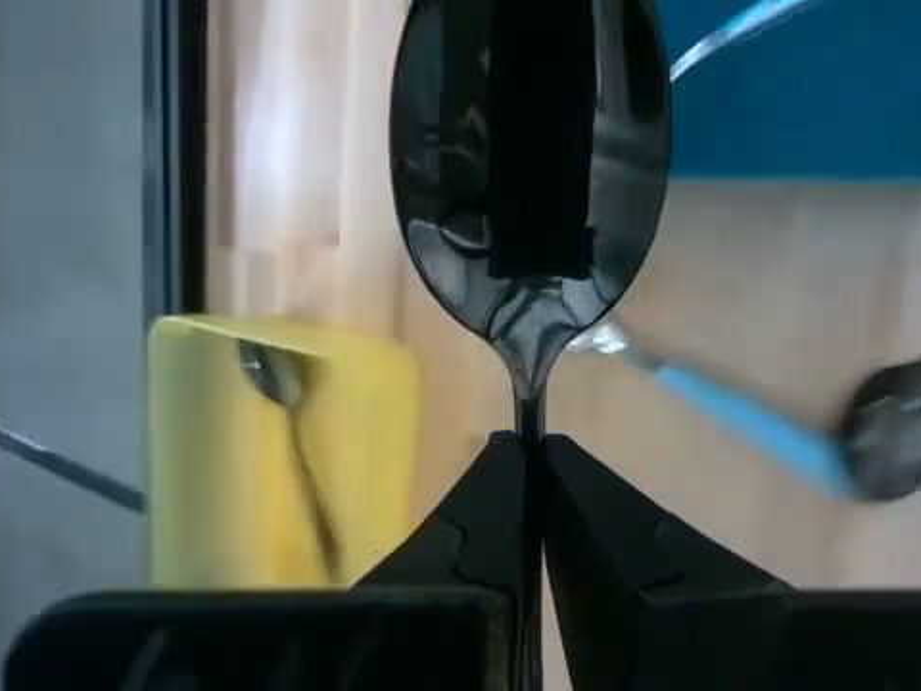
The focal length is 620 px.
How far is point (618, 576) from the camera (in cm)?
6.3
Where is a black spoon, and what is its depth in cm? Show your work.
Pixel: (532, 98)
Endpoints: (407, 246), (649, 246)
Apparent size = 649 - 407 = 242 px
True size ≈ 3.9 cm
Distance = focal length · true size / apparent size = 620 · 3.9 / 242 = 10.0 cm
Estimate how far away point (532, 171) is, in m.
0.097
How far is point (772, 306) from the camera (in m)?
0.246
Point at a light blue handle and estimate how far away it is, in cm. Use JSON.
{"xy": [797, 444], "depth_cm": 24.3}
